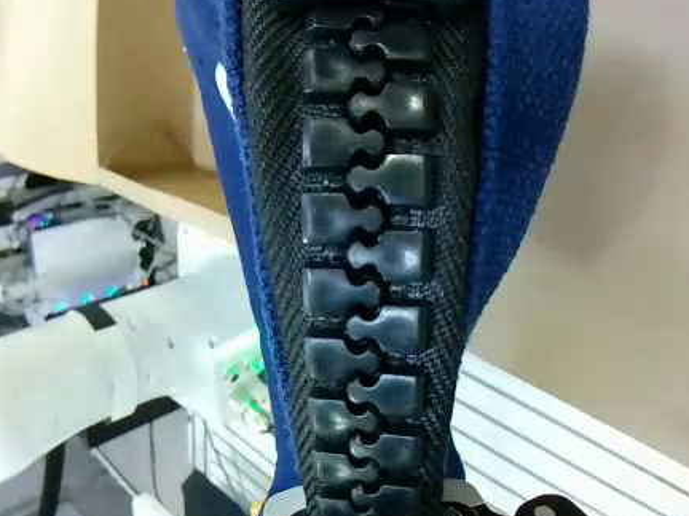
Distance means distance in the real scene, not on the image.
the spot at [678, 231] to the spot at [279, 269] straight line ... 23.1 cm
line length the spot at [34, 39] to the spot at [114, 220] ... 178.7 cm
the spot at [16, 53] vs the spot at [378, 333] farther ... The spot at [16, 53]
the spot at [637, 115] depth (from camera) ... 23.2 cm
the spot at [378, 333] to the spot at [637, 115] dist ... 22.5 cm
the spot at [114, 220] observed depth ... 207.1 cm
